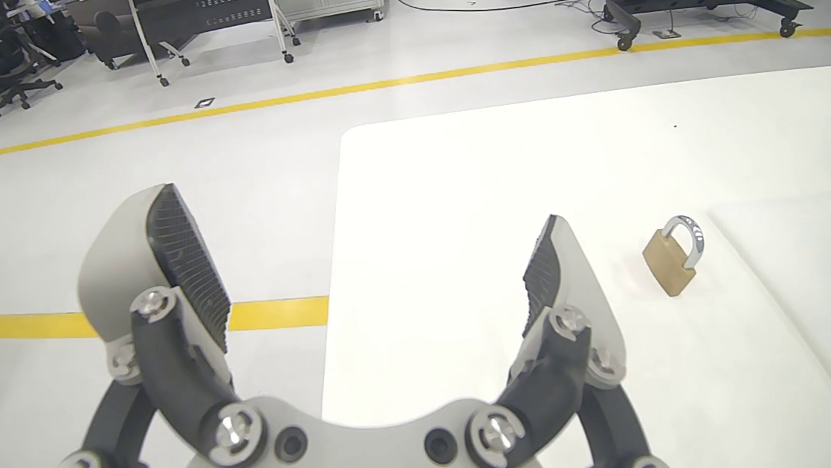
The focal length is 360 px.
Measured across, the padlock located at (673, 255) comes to 5.1 cm.
